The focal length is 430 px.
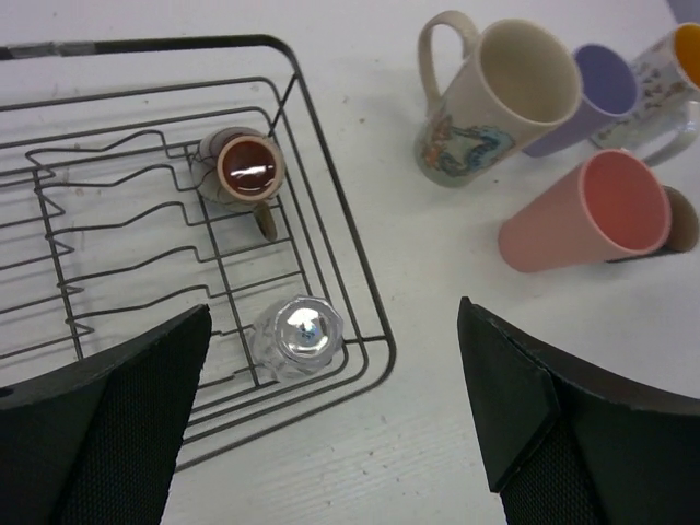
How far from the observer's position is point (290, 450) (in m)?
0.338

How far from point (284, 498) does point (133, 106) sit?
0.353 m

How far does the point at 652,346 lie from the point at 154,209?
523 mm

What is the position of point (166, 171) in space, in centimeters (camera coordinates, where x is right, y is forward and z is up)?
(-16.4, 36.6, 8.2)

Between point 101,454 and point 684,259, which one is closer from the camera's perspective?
point 101,454

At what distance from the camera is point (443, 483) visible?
364mm

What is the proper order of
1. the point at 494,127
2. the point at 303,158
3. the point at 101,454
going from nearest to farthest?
the point at 101,454 < the point at 494,127 < the point at 303,158

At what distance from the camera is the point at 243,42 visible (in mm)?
289

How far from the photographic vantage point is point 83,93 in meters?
0.363

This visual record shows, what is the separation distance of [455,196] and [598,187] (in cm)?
13.0

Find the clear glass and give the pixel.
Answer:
(296, 336)

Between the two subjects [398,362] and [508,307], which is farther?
[508,307]

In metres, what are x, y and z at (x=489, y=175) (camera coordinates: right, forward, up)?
(0.143, 0.458, 0.097)

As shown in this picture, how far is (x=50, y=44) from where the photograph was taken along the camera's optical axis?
251mm

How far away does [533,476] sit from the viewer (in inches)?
3.69

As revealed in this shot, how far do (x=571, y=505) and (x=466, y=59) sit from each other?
0.330 m

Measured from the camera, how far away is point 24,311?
1.023ft

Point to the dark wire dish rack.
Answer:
(341, 209)

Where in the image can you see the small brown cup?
(243,170)

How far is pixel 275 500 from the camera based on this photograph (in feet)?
1.071
